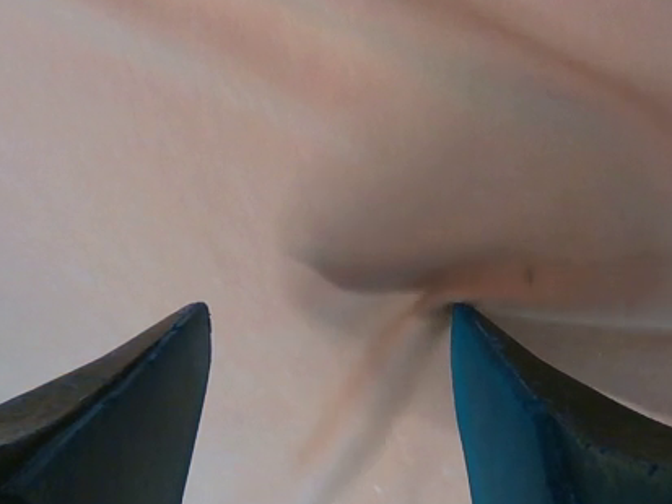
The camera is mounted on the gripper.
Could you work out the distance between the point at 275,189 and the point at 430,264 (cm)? Best guess: 4.1 centimeters.
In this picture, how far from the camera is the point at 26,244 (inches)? Close to 8.8 inches.
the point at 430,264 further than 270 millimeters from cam No.
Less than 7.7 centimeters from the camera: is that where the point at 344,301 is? No.
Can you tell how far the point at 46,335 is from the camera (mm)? It's about 252 millimeters away.
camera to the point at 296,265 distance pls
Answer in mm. Somewhere near 165 millimeters.
